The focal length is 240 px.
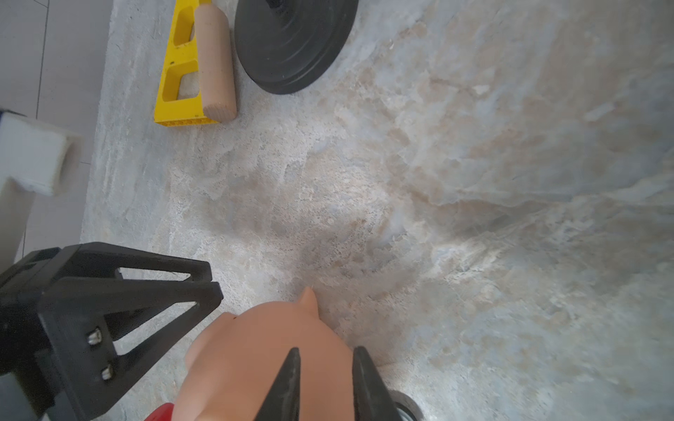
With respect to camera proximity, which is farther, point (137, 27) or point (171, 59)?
point (137, 27)

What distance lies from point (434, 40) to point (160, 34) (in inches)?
13.29

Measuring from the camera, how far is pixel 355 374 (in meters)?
0.085

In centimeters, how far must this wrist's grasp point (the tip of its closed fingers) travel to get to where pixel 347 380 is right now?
3.4

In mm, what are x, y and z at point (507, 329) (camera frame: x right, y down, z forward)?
(106, 58, 137)

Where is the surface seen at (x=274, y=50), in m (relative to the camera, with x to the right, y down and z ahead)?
(-0.043, -0.133, 0.196)

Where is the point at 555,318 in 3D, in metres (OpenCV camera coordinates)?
(0.124, 0.048, 0.127)

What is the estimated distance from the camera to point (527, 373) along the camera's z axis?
13.3cm

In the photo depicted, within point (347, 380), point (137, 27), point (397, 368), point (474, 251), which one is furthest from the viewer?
point (137, 27)

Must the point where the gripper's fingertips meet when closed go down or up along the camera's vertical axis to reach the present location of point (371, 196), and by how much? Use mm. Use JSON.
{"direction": "up", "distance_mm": 69}

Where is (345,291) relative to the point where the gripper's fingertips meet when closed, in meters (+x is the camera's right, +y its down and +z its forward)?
(0.015, -0.001, 0.089)

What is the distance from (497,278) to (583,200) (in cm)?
5.5

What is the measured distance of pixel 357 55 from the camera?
0.179 metres

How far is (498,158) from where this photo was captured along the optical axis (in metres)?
0.139

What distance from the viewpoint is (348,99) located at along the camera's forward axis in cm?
18.3

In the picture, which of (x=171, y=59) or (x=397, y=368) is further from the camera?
(x=171, y=59)

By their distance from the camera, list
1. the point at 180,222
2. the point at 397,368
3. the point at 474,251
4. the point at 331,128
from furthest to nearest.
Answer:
the point at 180,222 > the point at 331,128 > the point at 397,368 > the point at 474,251

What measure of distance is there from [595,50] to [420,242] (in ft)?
0.412

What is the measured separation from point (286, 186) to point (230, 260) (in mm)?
97

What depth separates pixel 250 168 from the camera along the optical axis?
0.753 ft

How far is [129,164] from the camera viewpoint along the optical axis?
13.34 inches

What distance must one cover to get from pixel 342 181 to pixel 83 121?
54.3cm

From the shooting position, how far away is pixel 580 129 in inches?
4.85

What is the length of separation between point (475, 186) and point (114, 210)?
46.7 centimetres

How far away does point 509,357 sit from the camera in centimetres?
13.7

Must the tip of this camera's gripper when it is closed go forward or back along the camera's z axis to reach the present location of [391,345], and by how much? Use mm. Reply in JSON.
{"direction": "forward", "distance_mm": 73}
